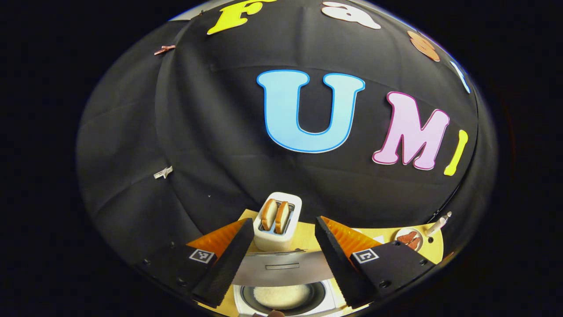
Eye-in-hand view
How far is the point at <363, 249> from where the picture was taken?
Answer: About 3.0 inches.
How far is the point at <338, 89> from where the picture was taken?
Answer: About 13.6 inches.
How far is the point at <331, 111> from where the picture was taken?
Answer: About 15.4 inches.
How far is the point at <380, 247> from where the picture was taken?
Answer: About 2.6 inches.
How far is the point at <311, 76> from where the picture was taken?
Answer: About 13.7 inches.
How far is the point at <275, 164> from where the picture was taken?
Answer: About 20.6 inches.
